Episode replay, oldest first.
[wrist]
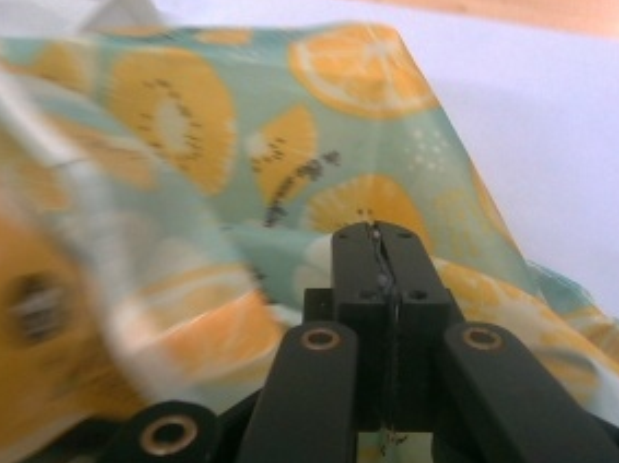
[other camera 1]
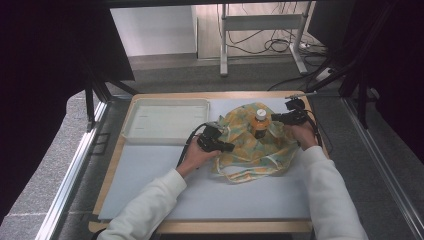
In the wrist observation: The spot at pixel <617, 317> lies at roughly 15.8 cm from the camera.
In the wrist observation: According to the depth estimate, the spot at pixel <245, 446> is 5.2 cm from the camera.
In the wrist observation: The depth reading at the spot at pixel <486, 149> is 20.5 cm.
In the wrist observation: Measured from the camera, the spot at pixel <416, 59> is 24.3 cm away.
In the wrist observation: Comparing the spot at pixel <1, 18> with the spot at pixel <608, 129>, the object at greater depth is the spot at pixel <1, 18>.
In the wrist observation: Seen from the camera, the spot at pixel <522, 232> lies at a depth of 18.2 cm.
